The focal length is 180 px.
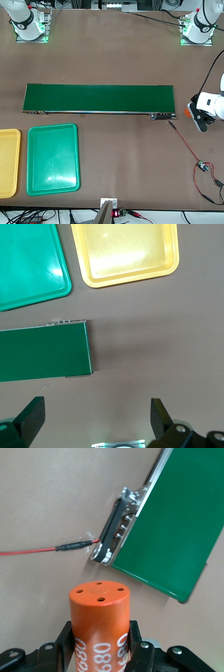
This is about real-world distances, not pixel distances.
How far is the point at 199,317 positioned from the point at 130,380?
295 mm

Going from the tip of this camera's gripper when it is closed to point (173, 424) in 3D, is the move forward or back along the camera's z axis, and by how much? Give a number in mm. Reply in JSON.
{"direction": "back", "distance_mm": 53}

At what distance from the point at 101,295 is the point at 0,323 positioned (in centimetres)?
32.5

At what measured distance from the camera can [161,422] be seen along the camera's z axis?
4.56 inches

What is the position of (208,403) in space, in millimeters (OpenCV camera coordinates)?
(335, 235, 623)

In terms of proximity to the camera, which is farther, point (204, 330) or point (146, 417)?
point (146, 417)

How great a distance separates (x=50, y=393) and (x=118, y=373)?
0.801 ft

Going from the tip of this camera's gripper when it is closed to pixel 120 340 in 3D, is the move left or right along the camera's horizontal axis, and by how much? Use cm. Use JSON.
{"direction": "right", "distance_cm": 3.7}

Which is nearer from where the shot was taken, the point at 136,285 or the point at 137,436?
the point at 136,285

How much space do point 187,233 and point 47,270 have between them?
0.403 metres

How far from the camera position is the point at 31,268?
0.513m

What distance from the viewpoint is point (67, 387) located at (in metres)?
0.607

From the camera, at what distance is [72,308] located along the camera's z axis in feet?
1.776

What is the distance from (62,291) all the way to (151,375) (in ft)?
1.257

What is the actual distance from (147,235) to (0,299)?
0.461 m

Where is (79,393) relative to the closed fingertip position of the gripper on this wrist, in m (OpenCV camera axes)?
(-0.101, 0.138, 0.450)

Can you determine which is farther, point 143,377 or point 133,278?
point 143,377

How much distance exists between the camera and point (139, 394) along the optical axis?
0.614m

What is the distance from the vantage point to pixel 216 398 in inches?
24.30

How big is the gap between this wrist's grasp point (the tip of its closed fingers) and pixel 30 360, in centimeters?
40.7

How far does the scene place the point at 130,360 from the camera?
0.582 m

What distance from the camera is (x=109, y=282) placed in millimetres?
503

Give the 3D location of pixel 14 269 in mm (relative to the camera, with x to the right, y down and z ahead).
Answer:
(-281, -190, 513)

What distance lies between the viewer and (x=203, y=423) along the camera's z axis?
64.3cm

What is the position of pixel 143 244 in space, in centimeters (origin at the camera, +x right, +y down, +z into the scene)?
(8.6, -25.2, 49.5)
